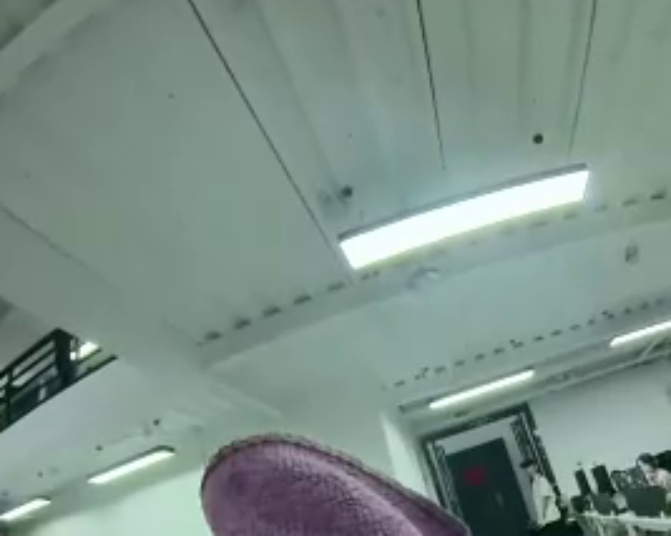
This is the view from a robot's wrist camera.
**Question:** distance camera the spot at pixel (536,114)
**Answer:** About 1.83 m

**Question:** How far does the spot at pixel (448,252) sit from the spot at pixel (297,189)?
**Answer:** About 1.10 m

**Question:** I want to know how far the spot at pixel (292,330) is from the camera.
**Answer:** About 2.65 m

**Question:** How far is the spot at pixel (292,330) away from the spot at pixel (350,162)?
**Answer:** About 1.20 m

